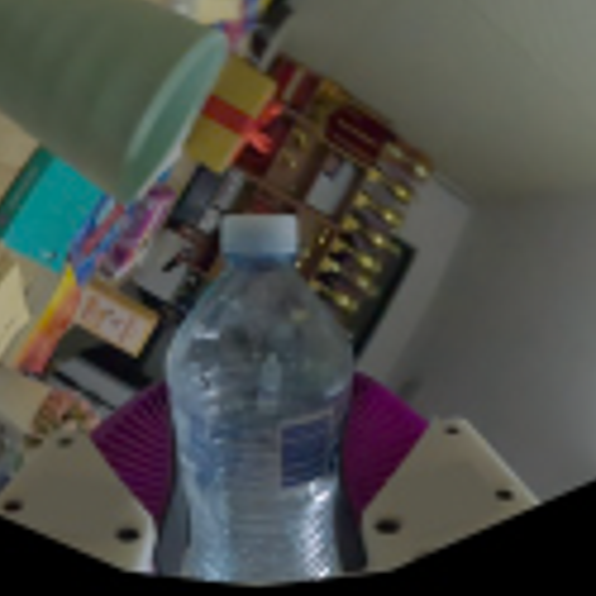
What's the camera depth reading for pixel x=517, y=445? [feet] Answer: The depth is 7.3 feet.
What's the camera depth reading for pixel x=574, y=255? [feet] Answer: The depth is 7.9 feet.
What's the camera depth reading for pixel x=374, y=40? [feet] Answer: The depth is 7.4 feet.
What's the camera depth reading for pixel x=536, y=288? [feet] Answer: The depth is 8.8 feet.
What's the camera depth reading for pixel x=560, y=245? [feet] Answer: The depth is 8.4 feet.
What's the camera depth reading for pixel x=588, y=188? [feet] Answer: The depth is 7.9 feet.
